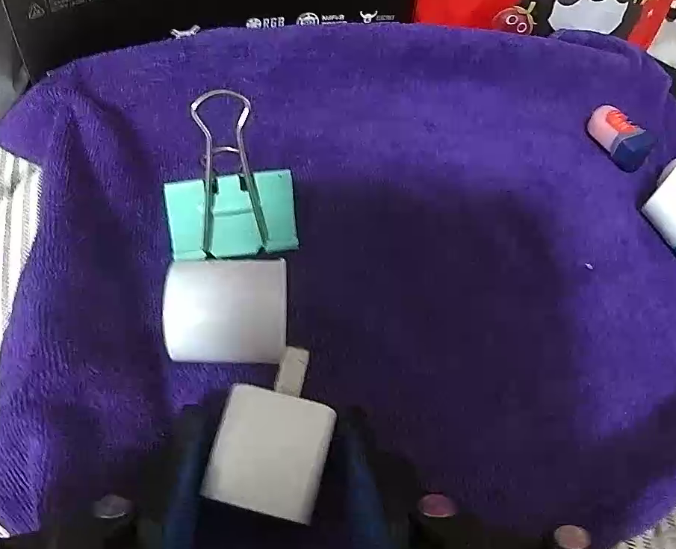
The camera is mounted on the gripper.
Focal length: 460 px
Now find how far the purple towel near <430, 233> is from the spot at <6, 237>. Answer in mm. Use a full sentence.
The Euclidean distance from the spot at <6, 237> to the purple towel near <430, 233> measures 168 mm.
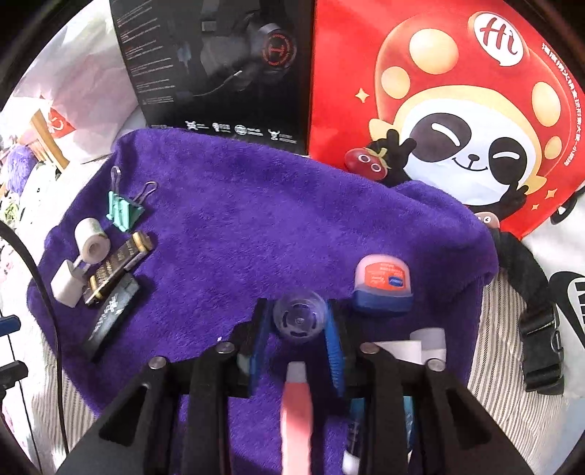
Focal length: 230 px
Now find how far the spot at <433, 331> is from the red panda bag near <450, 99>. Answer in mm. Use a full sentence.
The Euclidean distance from the red panda bag near <450, 99> to the spot at <433, 331> measures 133 mm.
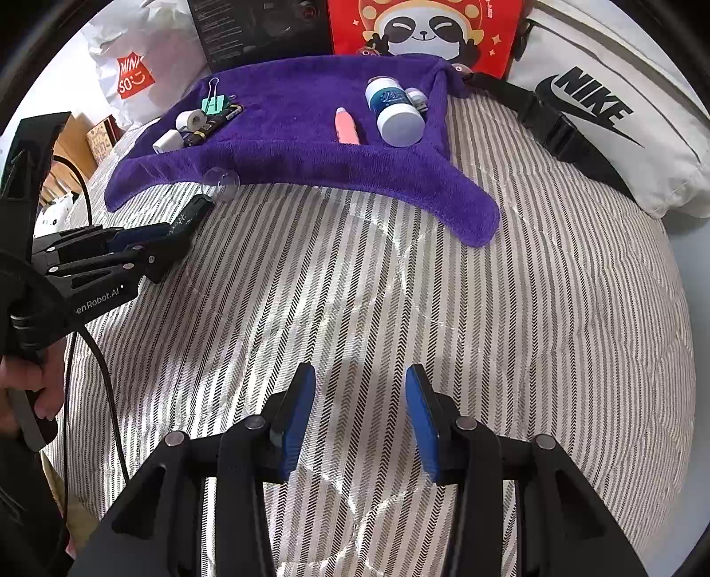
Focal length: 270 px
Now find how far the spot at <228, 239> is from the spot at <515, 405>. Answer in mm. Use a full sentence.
The Euclidean distance from the spot at <515, 405> to the spot at <228, 239> measures 213 mm.
